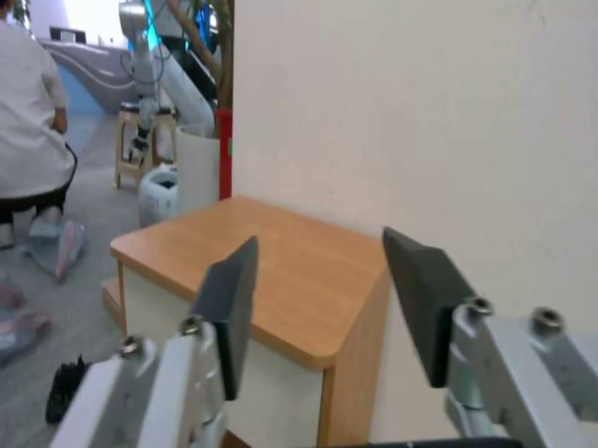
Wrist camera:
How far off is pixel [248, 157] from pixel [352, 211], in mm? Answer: 278 millimeters.
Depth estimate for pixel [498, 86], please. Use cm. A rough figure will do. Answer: 48 centimeters.
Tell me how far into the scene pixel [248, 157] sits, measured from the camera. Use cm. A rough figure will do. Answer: 74 centimeters.
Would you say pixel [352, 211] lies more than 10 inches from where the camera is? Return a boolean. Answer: True
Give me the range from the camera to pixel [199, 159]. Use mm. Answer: 1133 millimeters.
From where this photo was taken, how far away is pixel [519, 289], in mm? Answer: 528 millimeters.
